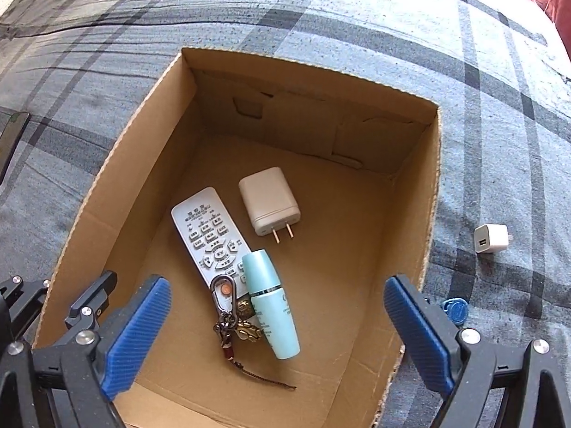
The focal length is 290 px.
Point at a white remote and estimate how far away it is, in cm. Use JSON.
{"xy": [211, 233], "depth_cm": 23.6}
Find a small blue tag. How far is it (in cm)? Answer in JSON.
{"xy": [456, 310], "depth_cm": 21.7}
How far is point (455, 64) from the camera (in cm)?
33.4
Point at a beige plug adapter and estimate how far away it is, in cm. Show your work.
Position in the image: (269, 201)
Edges: (259, 171), (280, 229)
Span in the image = √((280 − 259)² + (229 − 171)²) = 62 px
Actual span ≈ 5.4 cm
Distance = focal length × actual span / span in the image = 290 × 5.4 / 62 = 25.3 cm
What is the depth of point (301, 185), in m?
0.28
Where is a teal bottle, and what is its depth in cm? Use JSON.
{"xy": [273, 307], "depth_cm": 19.8}
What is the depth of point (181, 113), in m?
0.23
